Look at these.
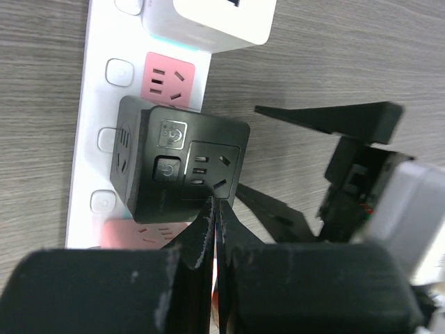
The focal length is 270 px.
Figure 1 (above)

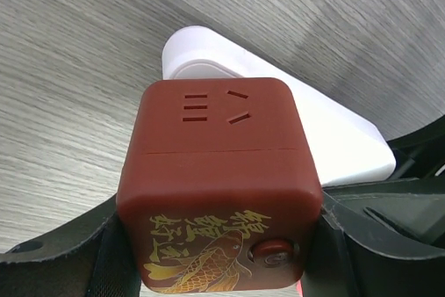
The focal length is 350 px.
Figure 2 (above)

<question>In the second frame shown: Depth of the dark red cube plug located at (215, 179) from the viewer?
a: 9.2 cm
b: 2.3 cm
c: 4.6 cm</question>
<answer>a</answer>
